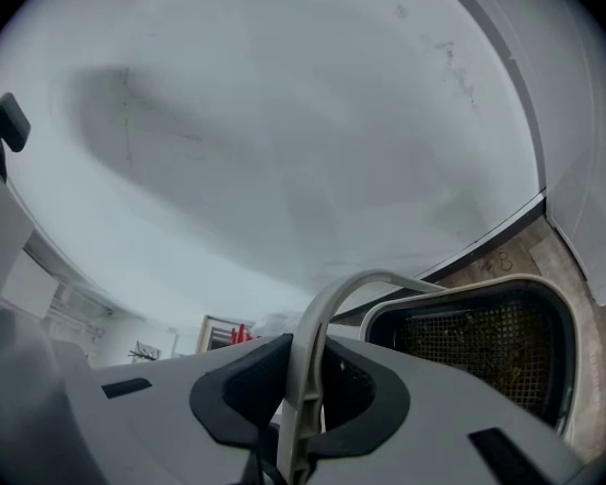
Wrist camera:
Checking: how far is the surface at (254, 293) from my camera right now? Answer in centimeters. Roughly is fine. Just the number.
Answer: 62
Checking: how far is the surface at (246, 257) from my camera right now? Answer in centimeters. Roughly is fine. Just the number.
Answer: 43
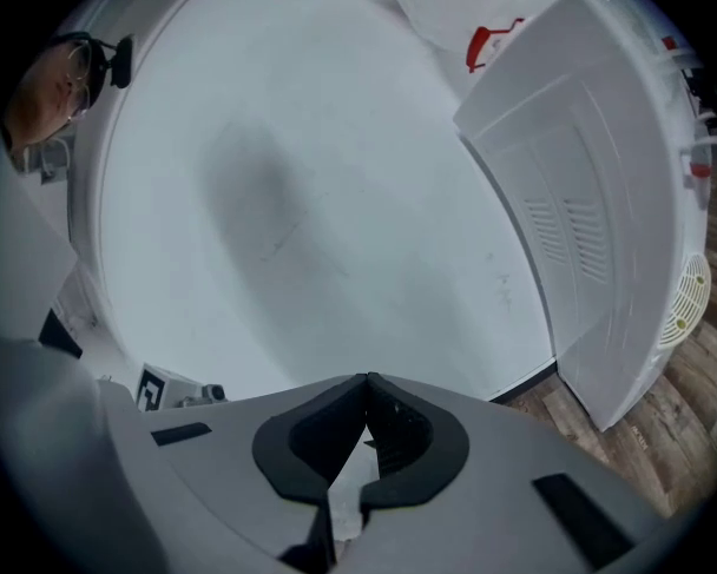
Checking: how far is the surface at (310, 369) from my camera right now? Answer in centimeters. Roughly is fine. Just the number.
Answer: 52
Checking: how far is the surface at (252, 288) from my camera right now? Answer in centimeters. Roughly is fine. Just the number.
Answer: 42
